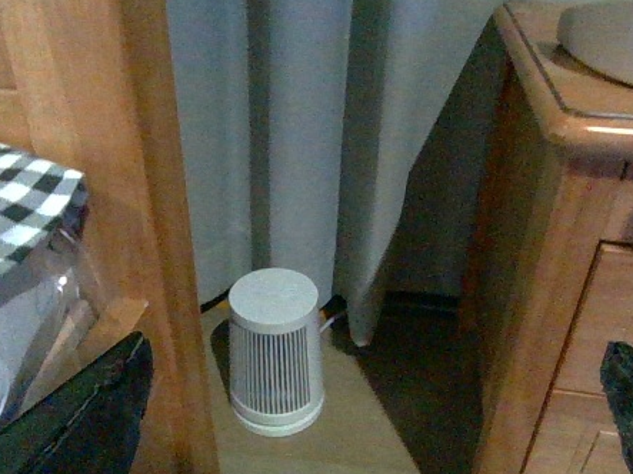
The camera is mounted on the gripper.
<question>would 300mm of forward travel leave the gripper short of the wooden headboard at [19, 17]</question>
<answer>no</answer>
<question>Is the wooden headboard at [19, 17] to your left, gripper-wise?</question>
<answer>yes</answer>
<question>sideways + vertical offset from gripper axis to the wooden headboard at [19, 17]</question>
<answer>left 153mm; up 26mm</answer>
